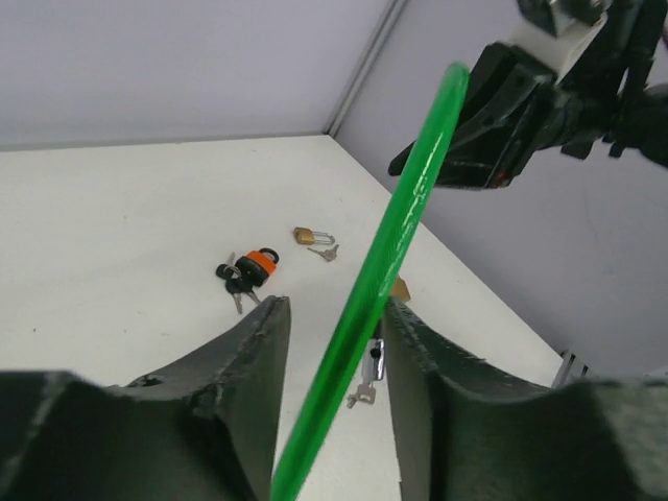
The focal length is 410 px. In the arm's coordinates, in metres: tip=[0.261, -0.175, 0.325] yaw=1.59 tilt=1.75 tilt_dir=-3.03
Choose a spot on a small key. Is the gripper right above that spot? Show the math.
Small key: pixel (233, 287)
Going straight down, the gripper lands at: (334, 304)
Gap right in the picture ≈ -0.013 m
Gap up in the picture ≈ 0.276 m
Picture right, in the arm's axes = (cos(yaw), sin(yaw)) = (cos(1.59), sin(1.59)) = (-0.019, 1.000)
Picture up, in the arm's axes = (-sin(yaw), cos(yaw)) = (-1.000, -0.019)
Move = gap right × picture right + gap up × picture up = -0.013 × (-0.019, 1.000) + 0.276 × (-1.000, -0.019) = (-0.276, -0.018) m
Target = tip + move = (0.261, -0.175) + (-0.276, -0.018) = (-0.015, -0.193) m
Length of the move = √((-0.276)² + (-0.018)²) = 0.277 m
Lined up (within 0.02 m)? 0.277 ≥ 0.02, so no
